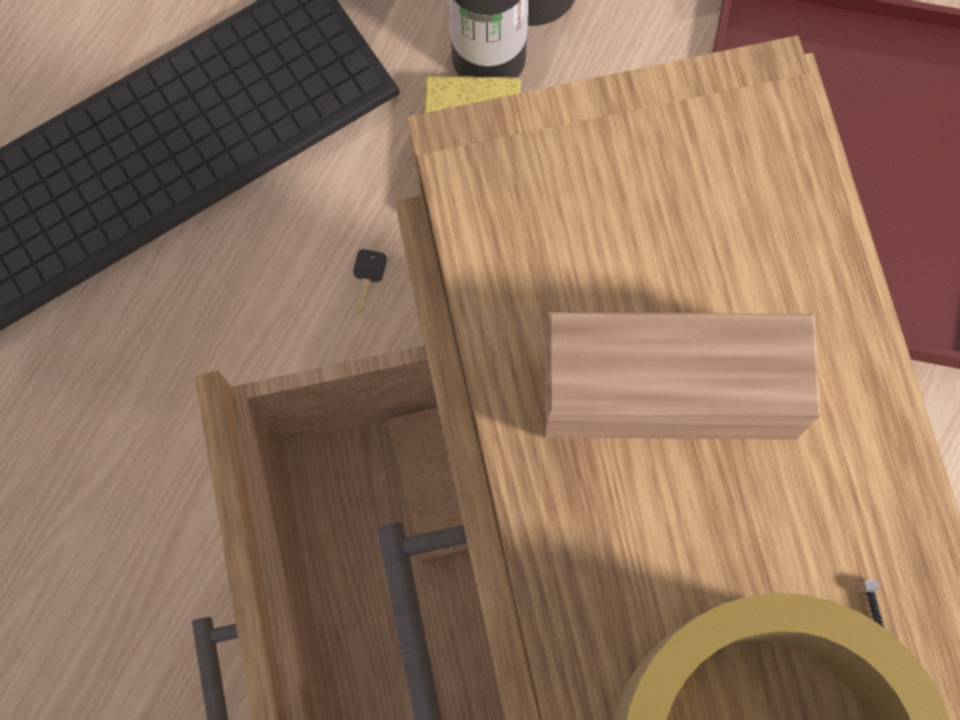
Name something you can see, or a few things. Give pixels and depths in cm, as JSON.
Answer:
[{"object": "key", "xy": [368, 272], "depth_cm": 102.0}]

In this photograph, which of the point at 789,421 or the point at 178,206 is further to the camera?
the point at 178,206

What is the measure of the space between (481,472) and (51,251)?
2.099ft

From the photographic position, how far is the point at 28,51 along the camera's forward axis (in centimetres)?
108.0

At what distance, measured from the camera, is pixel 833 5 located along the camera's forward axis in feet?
3.517

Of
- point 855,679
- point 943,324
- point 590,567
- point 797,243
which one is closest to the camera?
point 855,679

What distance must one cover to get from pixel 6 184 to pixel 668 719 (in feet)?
2.541

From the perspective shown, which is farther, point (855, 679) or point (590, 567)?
point (590, 567)

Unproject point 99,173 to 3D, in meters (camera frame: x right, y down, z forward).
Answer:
(-0.297, -0.145, 1.035)

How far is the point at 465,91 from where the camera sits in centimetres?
102.9

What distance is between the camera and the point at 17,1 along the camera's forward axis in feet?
3.584

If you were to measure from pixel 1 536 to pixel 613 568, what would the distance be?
65.7 centimetres

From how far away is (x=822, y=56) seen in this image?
1.063m

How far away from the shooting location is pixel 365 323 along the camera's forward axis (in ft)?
3.322

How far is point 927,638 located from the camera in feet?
1.457

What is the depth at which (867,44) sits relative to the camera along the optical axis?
106.5 cm

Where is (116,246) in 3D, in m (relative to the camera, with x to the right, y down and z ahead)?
(-0.279, -0.087, 1.018)

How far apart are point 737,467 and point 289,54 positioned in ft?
2.299
